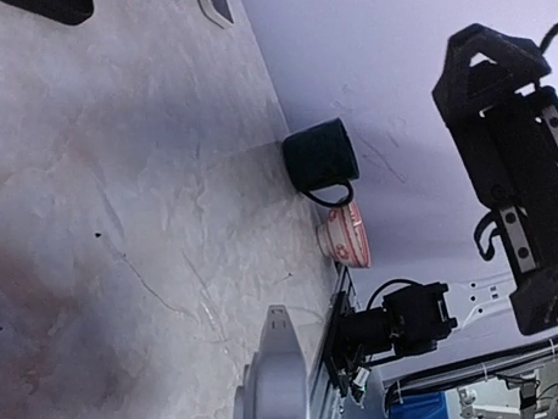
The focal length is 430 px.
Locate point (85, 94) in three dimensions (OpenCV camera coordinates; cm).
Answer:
(-10.4, -6.3, 21.1)

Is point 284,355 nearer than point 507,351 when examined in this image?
Yes

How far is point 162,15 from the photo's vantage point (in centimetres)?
33.6

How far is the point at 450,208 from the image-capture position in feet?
2.334

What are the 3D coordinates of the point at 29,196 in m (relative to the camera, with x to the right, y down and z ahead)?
(-0.103, -0.006, 0.157)

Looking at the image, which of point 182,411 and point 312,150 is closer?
point 182,411

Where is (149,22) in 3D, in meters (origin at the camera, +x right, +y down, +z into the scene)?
(-0.101, -0.149, 0.309)

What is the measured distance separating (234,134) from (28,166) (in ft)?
0.899

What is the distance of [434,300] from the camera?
0.499 metres

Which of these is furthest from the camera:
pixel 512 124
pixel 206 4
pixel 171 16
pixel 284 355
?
pixel 206 4

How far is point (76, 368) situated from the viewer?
153 millimetres

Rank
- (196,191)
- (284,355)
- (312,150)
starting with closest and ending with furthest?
(284,355) → (196,191) → (312,150)

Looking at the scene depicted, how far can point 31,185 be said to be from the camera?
0.524ft

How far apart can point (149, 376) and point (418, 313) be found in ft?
1.269

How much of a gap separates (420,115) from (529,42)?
54.7cm

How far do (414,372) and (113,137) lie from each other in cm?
76.4

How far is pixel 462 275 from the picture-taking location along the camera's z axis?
0.730 meters

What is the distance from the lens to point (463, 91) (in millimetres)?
179

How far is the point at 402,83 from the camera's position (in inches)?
26.99

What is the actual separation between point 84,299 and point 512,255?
20.6 centimetres

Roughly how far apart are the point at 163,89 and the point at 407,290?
0.377m

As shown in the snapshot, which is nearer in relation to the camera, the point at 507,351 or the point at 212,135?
the point at 212,135

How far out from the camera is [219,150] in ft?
1.225
